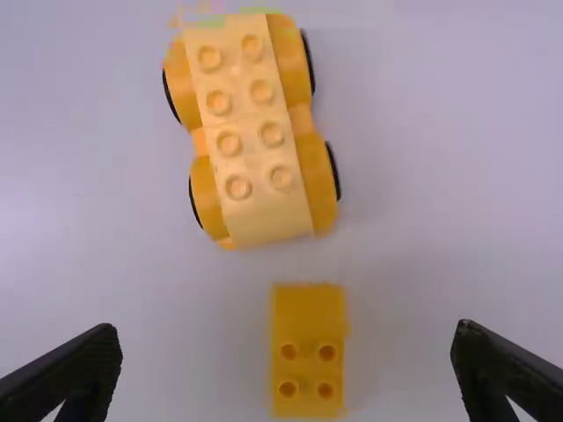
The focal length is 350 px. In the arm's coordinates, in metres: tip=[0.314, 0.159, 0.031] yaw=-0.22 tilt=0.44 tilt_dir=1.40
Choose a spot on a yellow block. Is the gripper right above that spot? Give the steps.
Yellow block: pixel (310, 323)
Where the gripper would land: (288, 289)
Gap right in the picture ≈ 0.010 m
Gap up in the picture ≈ -0.011 m
Picture right, in the arm's axes = (cos(yaw), sin(yaw)) = (cos(-0.22), sin(-0.22)) = (0.976, -0.218)
Picture up, in the arm's axes = (-sin(yaw), cos(yaw)) = (0.218, 0.976)
Move = gap right × picture right + gap up × picture up = 0.010 × (0.976, -0.218) + (-0.011) × (0.218, 0.976) = (0.007, -0.013) m
Goal = tip + move = (0.314, 0.159) + (0.007, -0.013) = (0.321, 0.146) m
Length of the move = √(0.007² + (-0.013)²) = 0.015 m
Lined up (within 0.02 m)? 0.015 < 0.02, so yes
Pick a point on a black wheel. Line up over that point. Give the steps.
Black wheel: pixel (311, 70)
Where the gripper would land: (288, 289)
Gap right in the picture ≈ 0.012 m
Gap up in the picture ≈ 0.095 m
Picture right, in the arm's axes = (cos(yaw), sin(yaw)) = (cos(-0.22), sin(-0.22)) = (0.976, -0.218)
Picture up, in the arm's axes = (-sin(yaw), cos(yaw)) = (0.218, 0.976)
Move = gap right × picture right + gap up × picture up = 0.012 × (0.976, -0.218) + 0.095 × (0.218, 0.976) = (0.032, 0.090) m
Goal = tip + move = (0.314, 0.159) + (0.032, 0.090) = (0.346, 0.249) m
Length of the move = √(0.032² + 0.090²) = 0.096 m
Already lined up (within 0.02 m)? 0.096 ≥ 0.02, so no
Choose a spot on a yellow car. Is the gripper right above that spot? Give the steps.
Yellow car: pixel (239, 78)
Where the gripper would land: (288, 289)
Gap right in the picture ≈ -0.016 m
Gap up in the picture ≈ 0.085 m
Picture right, in the arm's axes = (cos(yaw), sin(yaw)) = (cos(-0.22), sin(-0.22)) = (0.976, -0.218)
Picture up, in the arm's axes = (-sin(yaw), cos(yaw)) = (0.218, 0.976)
Move = gap right × picture right + gap up × picture up = -0.016 × (0.976, -0.218) + 0.085 × (0.218, 0.976) = (0.003, 0.086) m
Goal = tip + move = (0.314, 0.159) + (0.003, 0.086) = (0.317, 0.245) m
Length of the move = √(0.003² + 0.086²) = 0.086 m
Lined up (within 0.02 m)? 0.086 ≥ 0.02, so no
